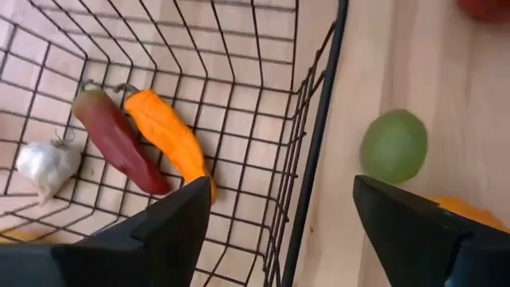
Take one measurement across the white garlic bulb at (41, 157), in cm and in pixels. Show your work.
Physical span ≈ 4.8 cm
Edges: (27, 143), (65, 181)
Span in pixels = √((65 − 27)² + (181 − 143)²) = 54 px
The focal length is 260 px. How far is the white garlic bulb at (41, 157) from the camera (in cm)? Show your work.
Distance = focal length × physical span ÷ span in pixels = 260 × 4.8 ÷ 54 = 23.1 cm
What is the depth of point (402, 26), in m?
0.241
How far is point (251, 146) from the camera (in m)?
0.247
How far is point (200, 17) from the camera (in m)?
0.272
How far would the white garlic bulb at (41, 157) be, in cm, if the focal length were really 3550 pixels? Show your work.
Distance = focal length × physical span ÷ span in pixels = 3550 × 4.8 ÷ 54 = 315.6 cm
